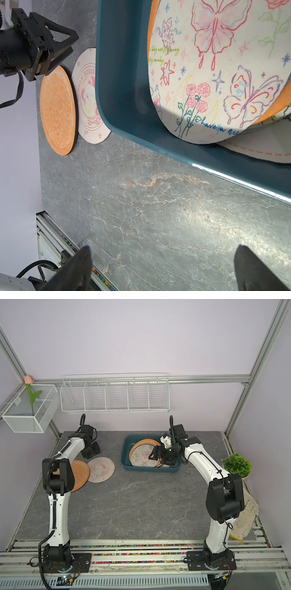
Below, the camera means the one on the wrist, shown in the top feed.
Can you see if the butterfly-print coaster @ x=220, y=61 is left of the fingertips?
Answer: nope
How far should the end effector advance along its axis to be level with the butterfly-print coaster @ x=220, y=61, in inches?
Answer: ~5.6 in
